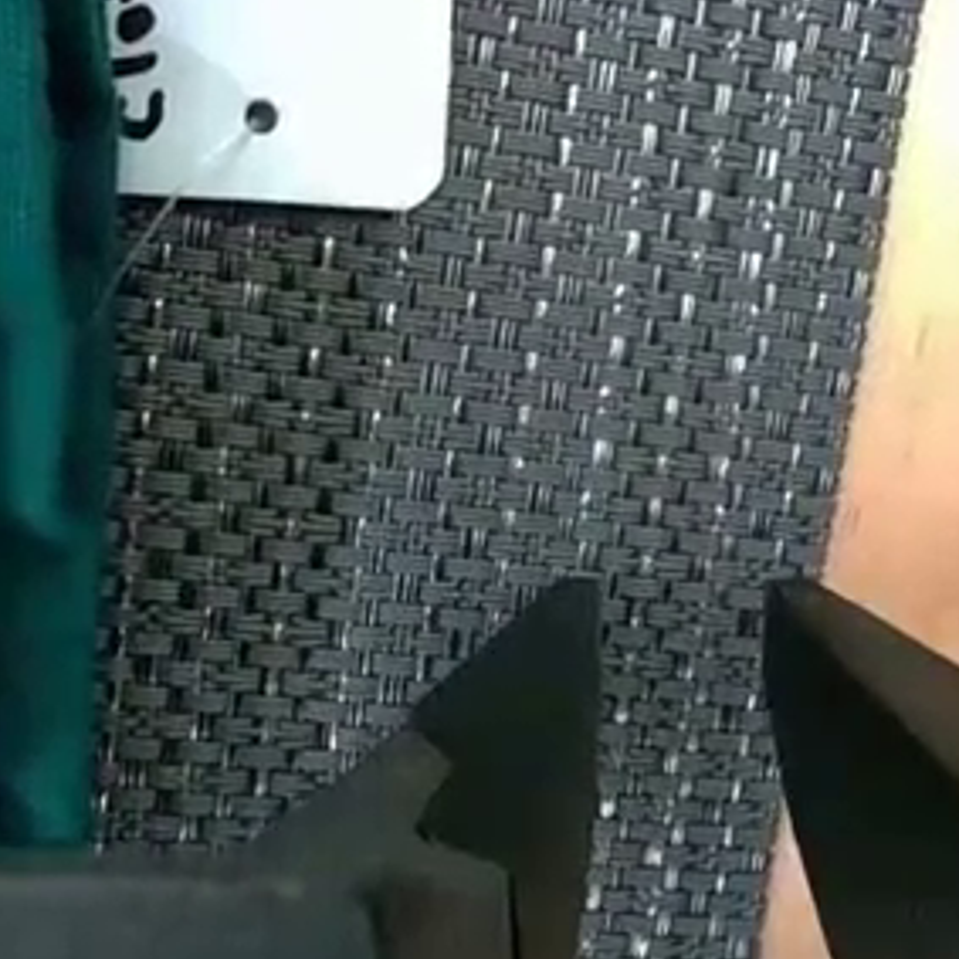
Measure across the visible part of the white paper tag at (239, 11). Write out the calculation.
Real size ≈ 3.2 cm
Opposite edges: (106, 11), (449, 11)
Size in pixels = 449 - 106 = 343 px
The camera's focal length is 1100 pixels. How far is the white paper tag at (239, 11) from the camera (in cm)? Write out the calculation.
Depth = focal length * real size / size in pixels = 1100 * 3.2 / 343 = 10.3 cm
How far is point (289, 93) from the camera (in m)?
0.10
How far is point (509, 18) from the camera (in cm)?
10.8
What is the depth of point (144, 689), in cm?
10.9
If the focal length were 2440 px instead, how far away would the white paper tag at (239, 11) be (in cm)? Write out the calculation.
Depth = focal length * real size / size in pixels = 2440 * 3.2 / 343 = 22.8 cm
